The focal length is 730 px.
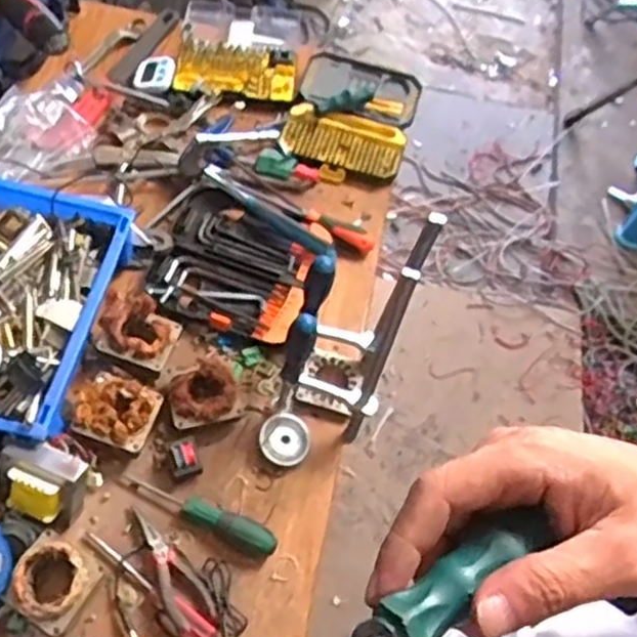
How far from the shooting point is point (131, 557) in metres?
0.789

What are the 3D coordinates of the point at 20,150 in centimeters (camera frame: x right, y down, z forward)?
(-43.0, -24.3, 105.3)

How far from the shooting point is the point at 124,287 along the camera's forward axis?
3.145ft

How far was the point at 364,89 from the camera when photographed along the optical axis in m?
1.178

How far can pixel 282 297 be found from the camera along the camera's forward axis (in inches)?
38.55

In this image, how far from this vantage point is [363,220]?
109.9cm

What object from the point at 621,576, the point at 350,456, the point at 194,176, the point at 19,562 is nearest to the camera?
the point at 621,576

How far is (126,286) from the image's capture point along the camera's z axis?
0.961 m

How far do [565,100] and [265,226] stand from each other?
202.1 cm

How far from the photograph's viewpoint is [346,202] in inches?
44.27

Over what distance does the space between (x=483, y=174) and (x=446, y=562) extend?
7.127 ft

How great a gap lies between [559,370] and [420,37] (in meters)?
1.482

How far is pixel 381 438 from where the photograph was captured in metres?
1.703

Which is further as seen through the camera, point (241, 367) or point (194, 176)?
point (194, 176)

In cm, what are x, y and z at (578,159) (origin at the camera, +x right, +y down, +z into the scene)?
(84.5, -51.8, 242.9)

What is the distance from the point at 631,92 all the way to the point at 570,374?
128.3cm

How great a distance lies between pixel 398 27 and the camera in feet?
8.981

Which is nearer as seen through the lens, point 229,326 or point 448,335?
point 229,326

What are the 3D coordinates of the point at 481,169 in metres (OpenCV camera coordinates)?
(0.511, -0.466, 2.326)

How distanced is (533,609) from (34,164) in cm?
97.1

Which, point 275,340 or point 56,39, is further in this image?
point 56,39

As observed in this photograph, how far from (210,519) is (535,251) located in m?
1.623

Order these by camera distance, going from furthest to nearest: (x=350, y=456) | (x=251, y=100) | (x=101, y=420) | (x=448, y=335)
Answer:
(x=448, y=335) > (x=350, y=456) > (x=251, y=100) > (x=101, y=420)
